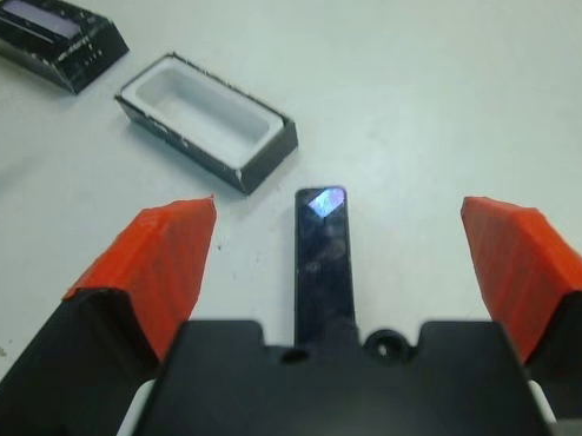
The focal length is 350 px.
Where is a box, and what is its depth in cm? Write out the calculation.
Position in the image: (66, 43)
Edge pixels: (30, 69), (65, 2)
Size in pixels = √((65 - 30)² + (69 - 2)²) = 76 px
Actual size ≈ 5.2 cm
Distance = focal length × actual size / size in pixels = 350 × 5.2 / 76 = 23.9 cm
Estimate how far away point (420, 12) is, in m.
0.25
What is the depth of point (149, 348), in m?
0.08
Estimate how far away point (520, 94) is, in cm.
21.8
